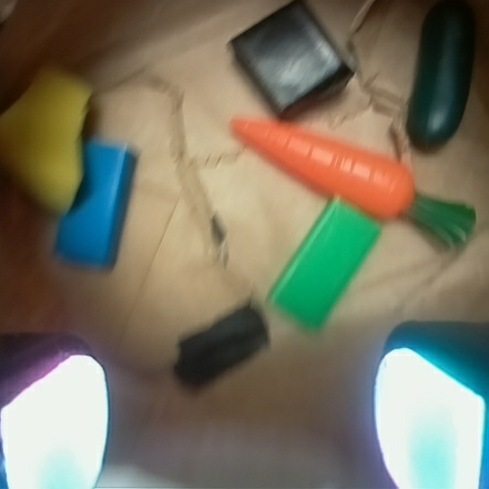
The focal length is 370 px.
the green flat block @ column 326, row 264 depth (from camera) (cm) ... 18.8
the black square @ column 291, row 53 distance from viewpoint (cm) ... 18.1
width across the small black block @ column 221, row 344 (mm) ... 26
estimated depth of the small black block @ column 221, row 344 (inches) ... 7.8
